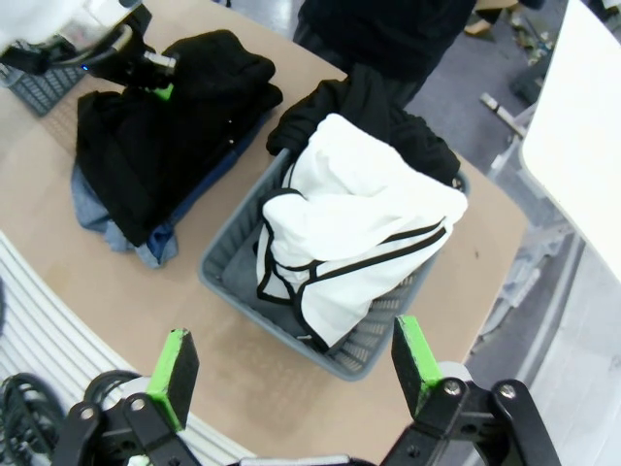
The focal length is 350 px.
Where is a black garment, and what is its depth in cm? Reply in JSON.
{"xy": [147, 149], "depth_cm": 42.3}
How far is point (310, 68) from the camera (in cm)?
57.9
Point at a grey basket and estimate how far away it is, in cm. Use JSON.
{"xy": [352, 361], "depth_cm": 41.2}
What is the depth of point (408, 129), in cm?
42.0
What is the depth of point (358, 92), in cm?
40.7
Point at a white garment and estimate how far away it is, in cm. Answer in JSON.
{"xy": [354, 220], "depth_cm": 38.1}
